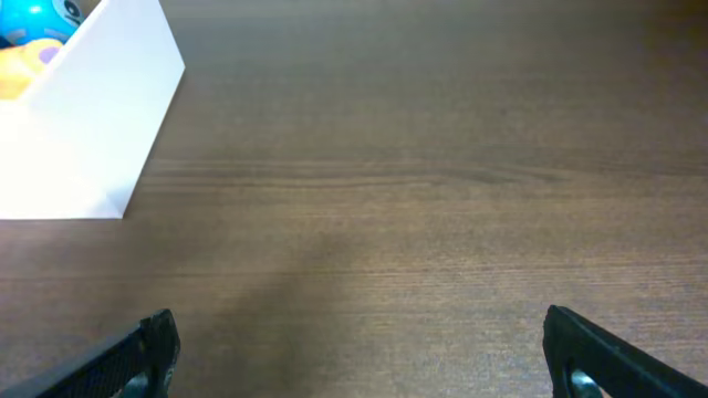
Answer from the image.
What is the depth value of the toy at pixel (35, 20)? Answer in a sentence.
Answer: The distance between the lens and the toy at pixel (35, 20) is 27.6cm.
What left-right and up-down translation of the end effector aligns it with the toy at pixel (35, 20), leaving depth alone? Answer in a sentence.
Answer: The horizontal and vertical correction to target the toy at pixel (35, 20) is 24.5cm left and 8.2cm up.
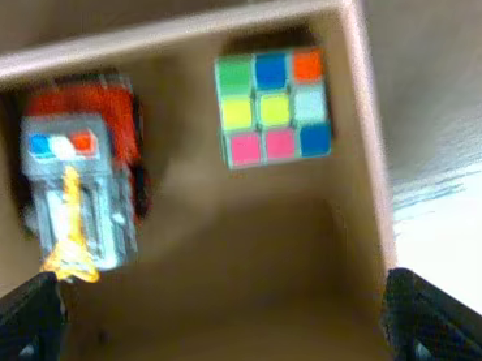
What is the depth value of the small toy car at pixel (80, 124)? Answer in a sentence.
Answer: The distance between the lens and the small toy car at pixel (80, 124) is 20.6cm.
